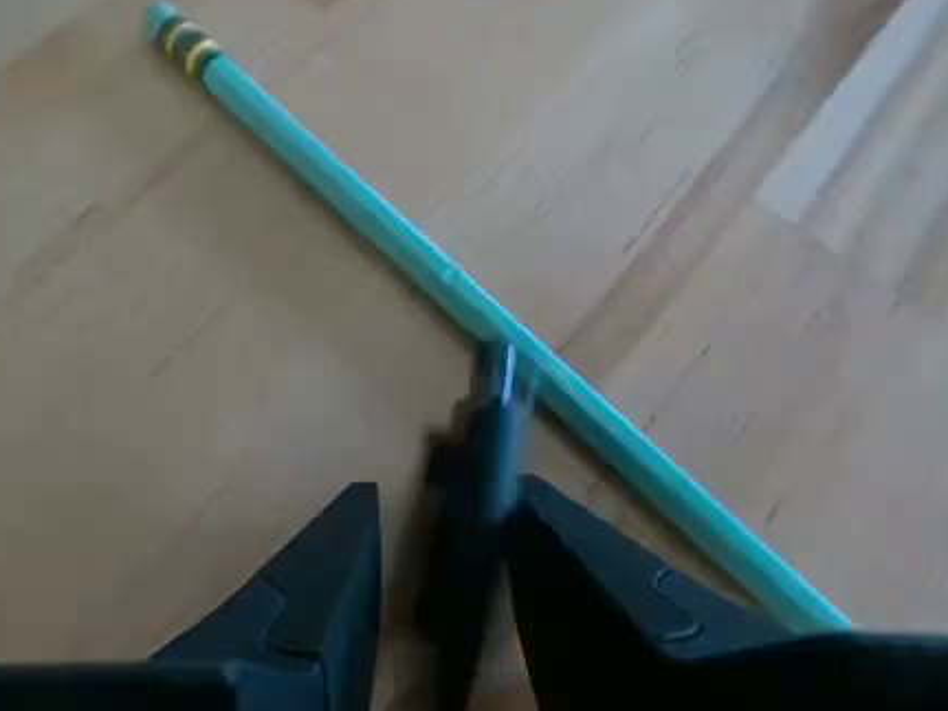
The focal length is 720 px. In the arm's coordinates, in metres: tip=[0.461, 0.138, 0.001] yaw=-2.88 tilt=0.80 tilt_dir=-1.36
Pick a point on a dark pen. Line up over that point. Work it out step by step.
Dark pen: at (474, 485)
Going straight down, the gripper lands at: (439, 509)
Offset right in the image ≈ 0.005 m
Offset up in the image ≈ 0.002 m
Image right, in the arm's axes = (cos(yaw), sin(yaw)) = (cos(-2.88), sin(-2.88)) = (-0.966, -0.259)
Image up, in the arm's axes = (-sin(yaw), cos(yaw)) = (0.259, -0.966)
Move = offset right × image right + offset up × image up = 0.005 × (-0.966, -0.259) + 0.002 × (0.259, -0.966) = (-0.004, -0.003) m
New position = tip + move = (0.461, 0.138) + (-0.004, -0.003) = (0.457, 0.135) m
Length of the move = √((-0.004)² + (-0.003)²) = 0.005 m
Already lined up (within 0.02 m)? 0.005 < 0.02, so yes
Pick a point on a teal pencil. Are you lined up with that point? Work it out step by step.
Teal pencil: at (375, 203)
Going straight down, the gripper lands at: (439, 509)
Offset right in the image ≈ -0.010 m
Offset up in the image ≈ 0.050 m
Image right, in the arm's axes = (cos(yaw), sin(yaw)) = (cos(-2.88), sin(-2.88)) = (-0.966, -0.259)
Image up, in the arm's axes = (-sin(yaw), cos(yaw)) = (0.259, -0.966)
Move = offset right × image right + offset up × image up = -0.010 × (-0.966, -0.259) + 0.050 × (0.259, -0.966) = (0.023, -0.046) m
New position = tip + move = (0.461, 0.138) + (0.023, -0.046) = (0.484, 0.092) m
Length of the move = √(0.023² + (-0.046)²) = 0.051 m
Lined up (within 0.02 m)? 0.051 ≥ 0.02, so no
